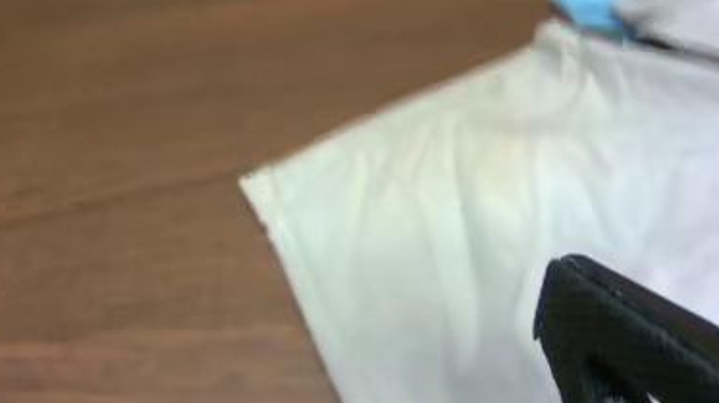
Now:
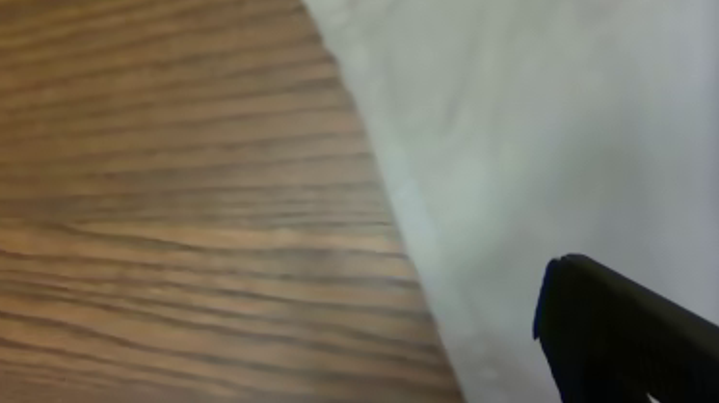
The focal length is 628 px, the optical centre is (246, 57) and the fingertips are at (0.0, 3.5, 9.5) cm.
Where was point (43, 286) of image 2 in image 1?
[41, 381]
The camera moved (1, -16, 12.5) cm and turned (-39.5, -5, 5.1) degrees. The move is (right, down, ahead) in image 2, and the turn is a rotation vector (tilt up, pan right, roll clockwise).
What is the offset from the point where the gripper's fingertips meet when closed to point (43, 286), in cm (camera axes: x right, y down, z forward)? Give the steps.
Same point in image 1: (41, 381)
Lens distortion: small
With the camera's turn undone = (41, 381) rotated by (39.5, 5, -5.1) degrees = (126, -68)
Disparity in y = -68 - 286 = -354 px
Pixels from centre = -68 - 57 = -125 px
Depth = (focal length * move down - pixels from centre * move ahead) / disparity = (628 * (-16) - (-125) * 12.5) / (-354) = (-10048 - (-1562.5)) / (-354) = -8485.5 / (-354) = 24.0 cm
Right of the camera = (x - centre x) * depth / focal length = (43 - 246) * 24.0 / 628 = -7.8 cm
Down from the camera = (y - centre y) * depth / focal length = (286 - 57) * 24.0 / 628 = 8.8 cm
Offset = (right, down, depth) - fingertips = (-7.8, 8.8, 24.0) - (0.0, 3.5, 9.5) = (-7.8, 5.3, 14.5) cm
Between the fingers? no
